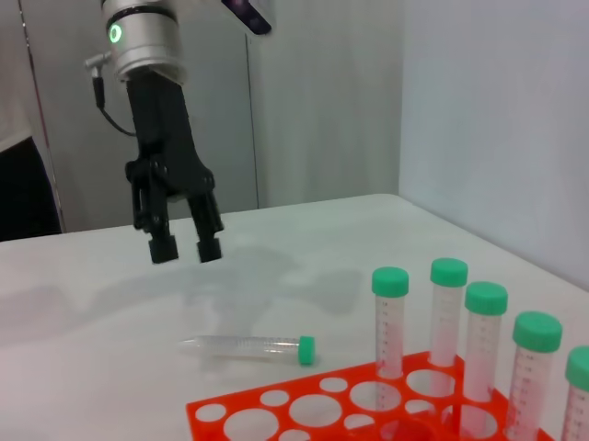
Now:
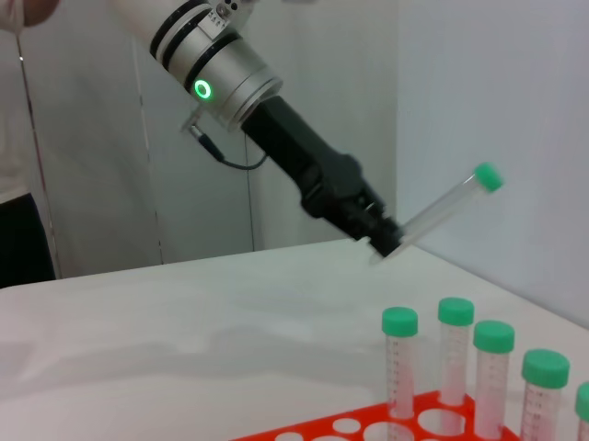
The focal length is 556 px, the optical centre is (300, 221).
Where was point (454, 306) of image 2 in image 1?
[447, 267]
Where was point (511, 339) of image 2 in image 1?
[503, 301]
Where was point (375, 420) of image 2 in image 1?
[363, 379]
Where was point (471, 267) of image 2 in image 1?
[473, 228]
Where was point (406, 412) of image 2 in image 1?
[394, 372]
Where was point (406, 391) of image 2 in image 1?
[395, 352]
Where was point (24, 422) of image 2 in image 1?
[15, 373]
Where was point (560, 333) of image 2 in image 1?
[560, 295]
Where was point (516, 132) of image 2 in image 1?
[525, 88]
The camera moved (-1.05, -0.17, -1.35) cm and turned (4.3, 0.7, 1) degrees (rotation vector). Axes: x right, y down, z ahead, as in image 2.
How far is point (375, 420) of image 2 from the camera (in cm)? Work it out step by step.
Match in image 1: (363, 379)
Lens distortion: small
With the camera's turn undone = (363, 379) rotated by (-4.3, -0.7, -1) degrees = (361, 424)
Shift in x = 361 - 375 = -14 px
Pixels from centre = 361 - 300 = 61 px
Depth = (focal length × move right - pixels from centre × move ahead) / shift = (556 × (-1.05) - 61 × (-1.35)) / (-14) = (-583.8 - (-82.35)) / (-14) = -501.45 / (-14) = 35.8 cm
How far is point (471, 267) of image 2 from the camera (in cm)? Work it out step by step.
Match in image 1: (473, 228)
Lens distortion: small
With the camera's turn undone = (473, 228) rotated by (-4.3, -0.7, -1) degrees = (467, 267)
Shift in x = 467 - 471 = -4 px, too small to triangulate
Depth by eye ≈ 80.3 cm
